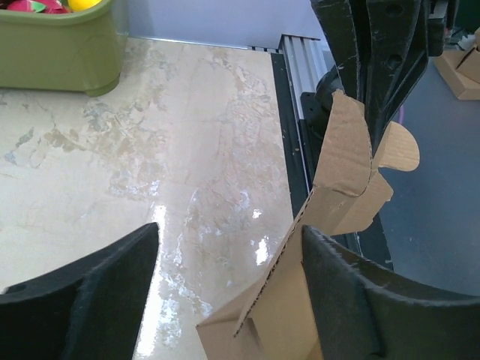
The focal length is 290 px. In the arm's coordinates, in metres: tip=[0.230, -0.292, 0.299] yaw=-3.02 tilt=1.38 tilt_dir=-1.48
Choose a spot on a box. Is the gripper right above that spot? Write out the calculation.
Box: at (72, 52)
Spot straight below the gripper: (209, 307)
Error right in the image ≈ -0.231 m
Error up in the image ≈ 0.342 m
Image right, in the arm's axes = (cos(yaw), sin(yaw)) = (cos(-3.02), sin(-3.02)) = (-0.993, -0.121)
Image up, in the arm's axes = (-sin(yaw), cos(yaw)) = (0.121, -0.993)
Move = error right * image right + error up * image up = -0.231 * (-0.993, -0.121) + 0.342 * (0.121, -0.993) = (0.271, -0.312) m
New position = tip + move = (0.230, -0.292) + (0.271, -0.312) = (0.501, -0.604) m
Length of the move = sqrt(0.271^2 + (-0.312)^2) = 0.413 m
Lined up (within 0.02 m)? 0.413 >= 0.02, so no
